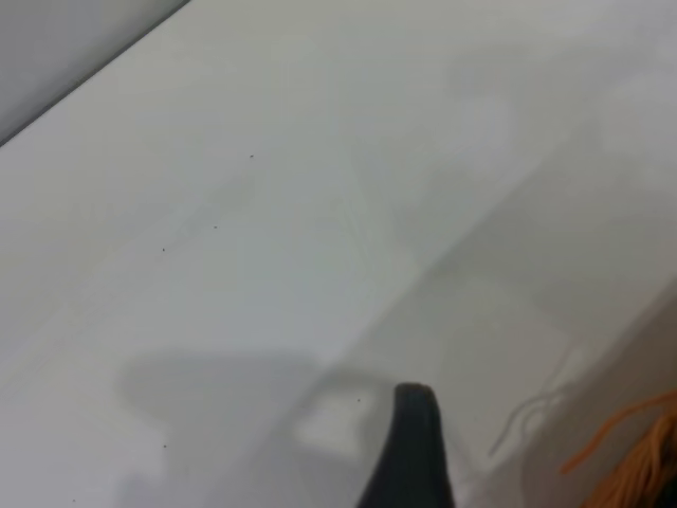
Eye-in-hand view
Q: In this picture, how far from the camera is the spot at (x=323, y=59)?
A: 39.0 centimetres
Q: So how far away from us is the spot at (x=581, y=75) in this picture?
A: 40.7 centimetres
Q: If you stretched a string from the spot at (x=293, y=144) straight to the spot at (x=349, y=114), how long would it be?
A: 3.8 centimetres
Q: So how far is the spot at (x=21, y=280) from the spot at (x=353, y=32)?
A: 23.6 centimetres
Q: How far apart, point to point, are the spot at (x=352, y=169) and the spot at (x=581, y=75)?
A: 15.9 centimetres
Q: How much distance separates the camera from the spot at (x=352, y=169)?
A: 37.4 centimetres
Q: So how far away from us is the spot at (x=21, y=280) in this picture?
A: 34.1 centimetres
